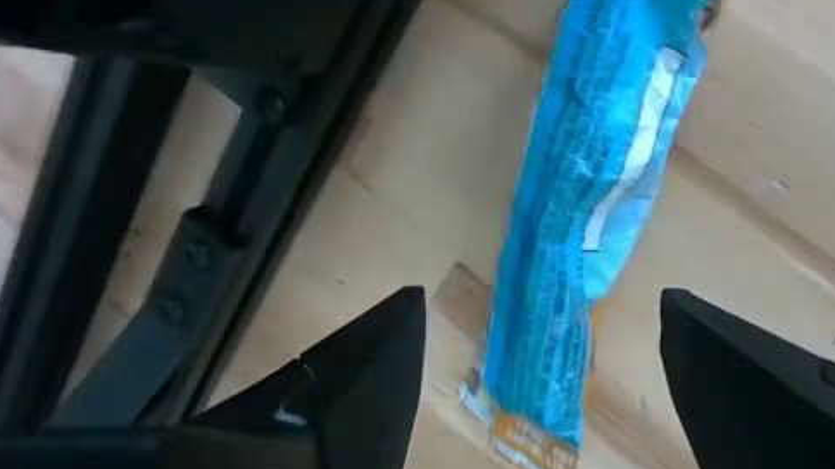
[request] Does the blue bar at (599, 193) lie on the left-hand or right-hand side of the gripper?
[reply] For the blue bar at (599, 193), it's right.
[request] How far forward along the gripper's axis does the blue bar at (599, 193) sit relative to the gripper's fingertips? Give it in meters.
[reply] Roughly 0.011 m ahead of the tips.
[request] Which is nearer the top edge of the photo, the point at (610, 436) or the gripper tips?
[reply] The gripper tips are closer to the top edge than the point at (610, 436).
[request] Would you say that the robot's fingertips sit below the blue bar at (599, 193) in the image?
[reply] Yes.
